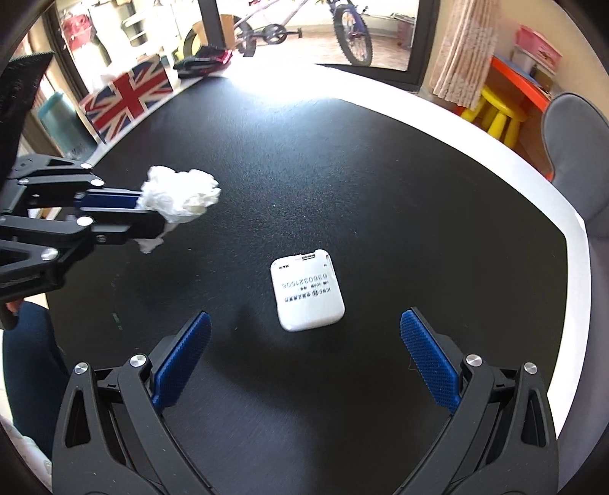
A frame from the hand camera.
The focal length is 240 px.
is the packet left or right of the tissue in this picture?
right

In this photo, which way must the packet travel vertically to reach the tissue: up or down?
up

I need to know whether the packet is too wide for fingers that open to 100 mm. Is it? (yes/no)
no

